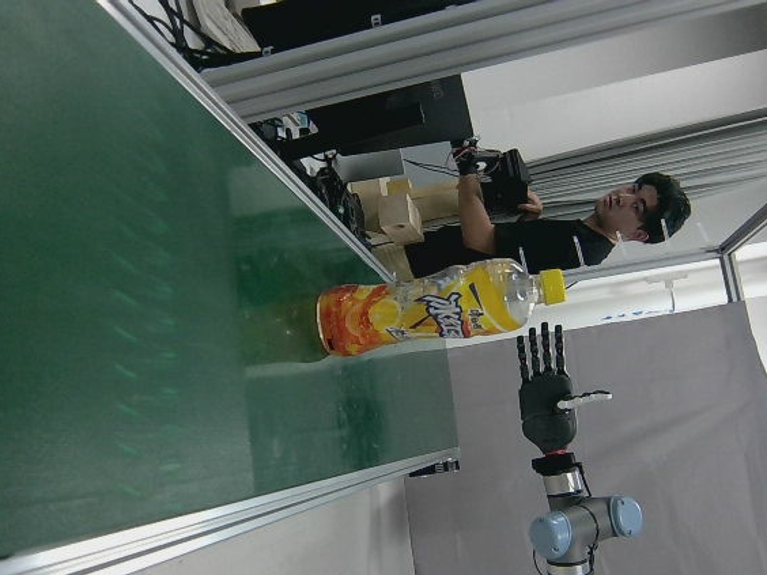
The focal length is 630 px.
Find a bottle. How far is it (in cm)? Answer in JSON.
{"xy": [486, 298], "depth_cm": 54.5}
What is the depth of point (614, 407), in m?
1.589
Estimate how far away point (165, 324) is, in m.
0.312
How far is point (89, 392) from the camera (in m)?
0.249
